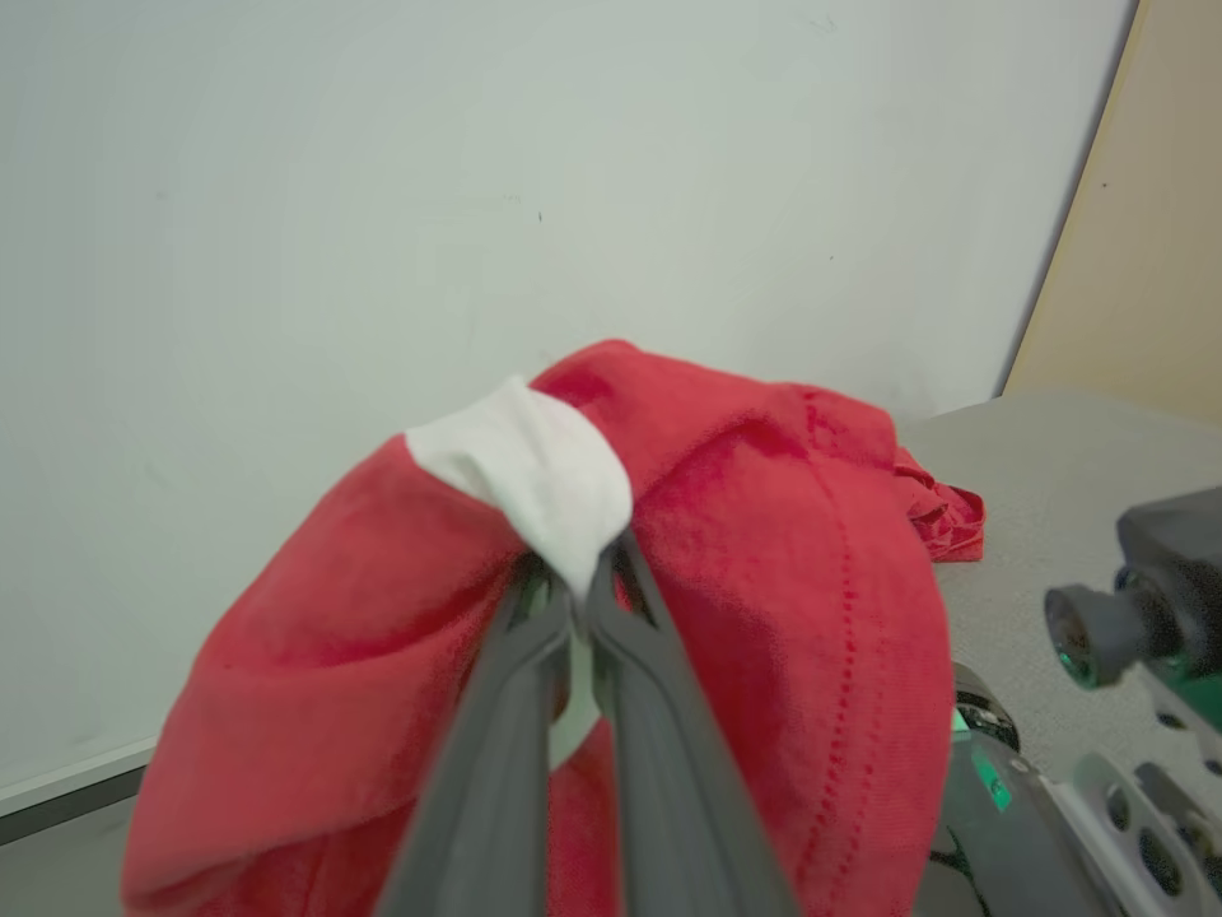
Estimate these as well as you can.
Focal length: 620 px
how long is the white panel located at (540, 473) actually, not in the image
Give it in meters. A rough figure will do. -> 0.03m.
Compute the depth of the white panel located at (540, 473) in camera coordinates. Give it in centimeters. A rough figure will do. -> 10cm.
